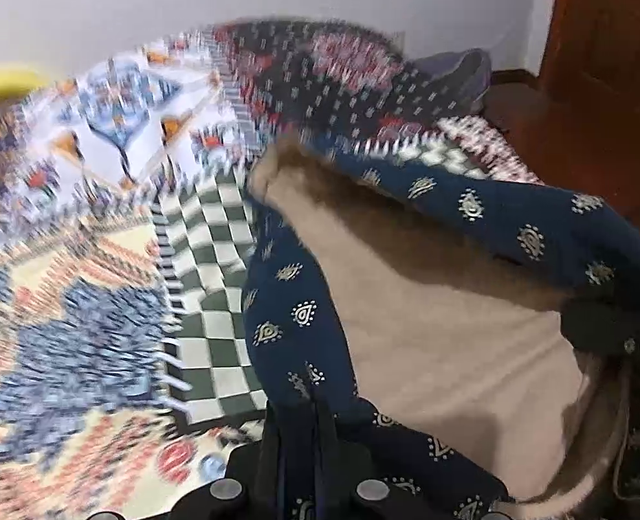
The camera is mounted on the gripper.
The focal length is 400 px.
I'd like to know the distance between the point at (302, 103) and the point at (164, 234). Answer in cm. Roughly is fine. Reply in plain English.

The real-world distance between the point at (302, 103) and the point at (164, 234) is approximately 17 cm.

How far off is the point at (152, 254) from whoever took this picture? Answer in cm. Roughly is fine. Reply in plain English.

From the lens, the point at (152, 254) is about 23 cm away.

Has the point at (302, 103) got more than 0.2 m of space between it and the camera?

Yes.

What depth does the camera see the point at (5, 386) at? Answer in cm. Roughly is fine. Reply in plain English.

The point at (5, 386) lies at roughly 16 cm from the camera.

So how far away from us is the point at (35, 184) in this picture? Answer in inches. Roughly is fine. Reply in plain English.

Seen from the camera, the point at (35, 184) lies at a depth of 9 in.

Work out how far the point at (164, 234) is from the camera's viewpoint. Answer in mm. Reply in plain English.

The point at (164, 234) appears at a camera distance of 243 mm.

